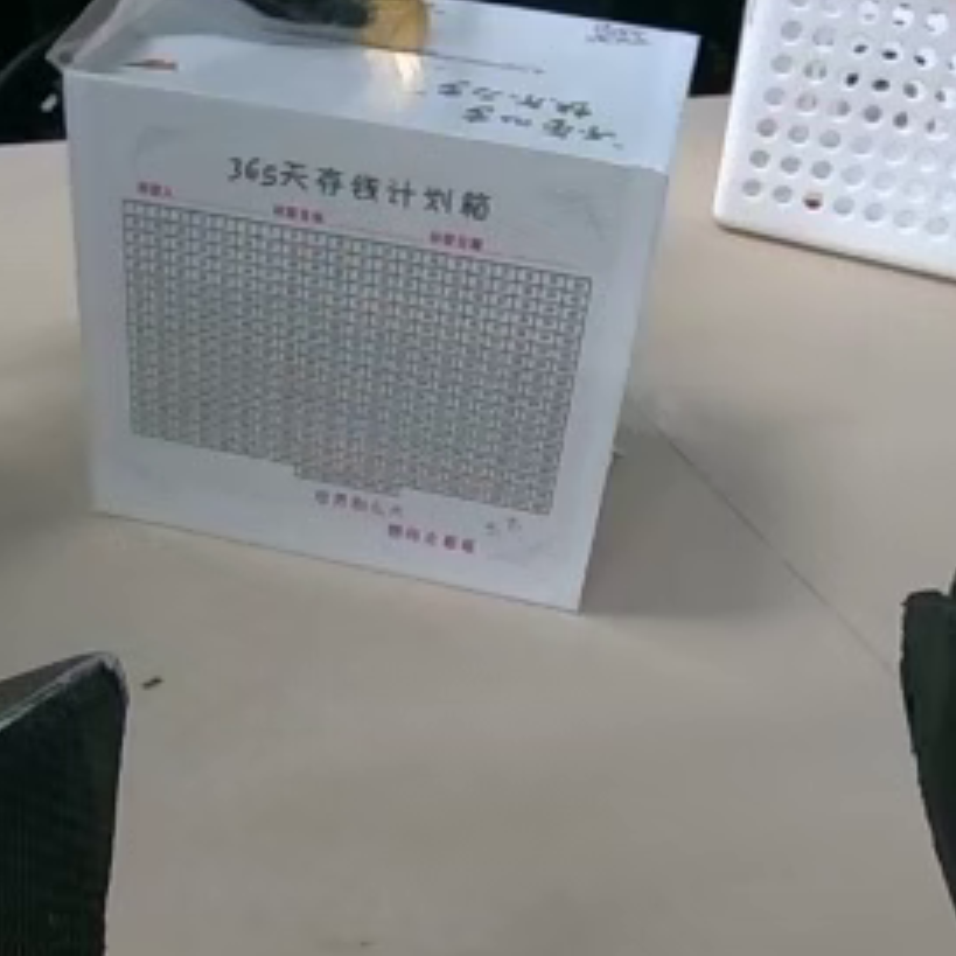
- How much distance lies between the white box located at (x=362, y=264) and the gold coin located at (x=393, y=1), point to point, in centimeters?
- It comes to 10.7 centimeters.
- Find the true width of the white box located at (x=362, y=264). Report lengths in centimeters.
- I'd put it at 16.4 centimeters.
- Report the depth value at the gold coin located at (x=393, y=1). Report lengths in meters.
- Around 0.429 meters.
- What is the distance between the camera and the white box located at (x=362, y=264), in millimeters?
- It's about 378 millimeters away.
